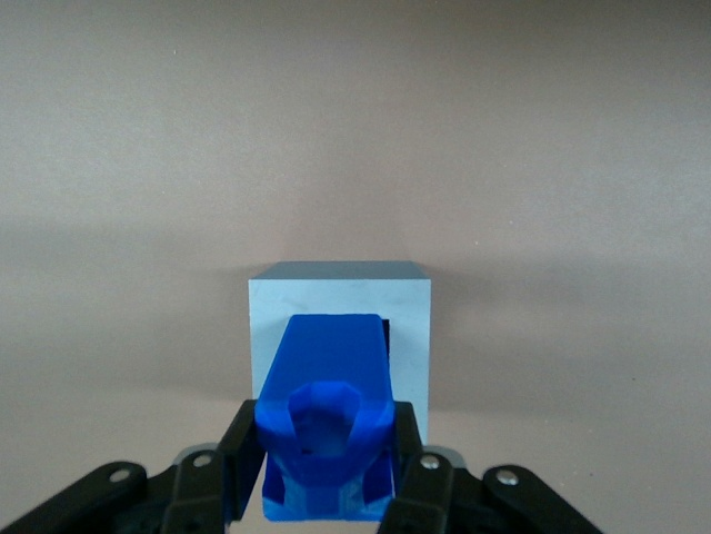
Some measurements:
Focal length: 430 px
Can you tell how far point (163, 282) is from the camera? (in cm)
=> 29.0 centimetres.
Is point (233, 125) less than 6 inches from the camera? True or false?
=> False.
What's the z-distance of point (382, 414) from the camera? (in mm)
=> 135 millimetres.
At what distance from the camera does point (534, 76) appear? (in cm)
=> 27.2 centimetres.
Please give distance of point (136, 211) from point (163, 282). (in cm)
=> 5.0 centimetres.
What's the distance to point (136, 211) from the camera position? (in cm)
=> 28.4 centimetres.
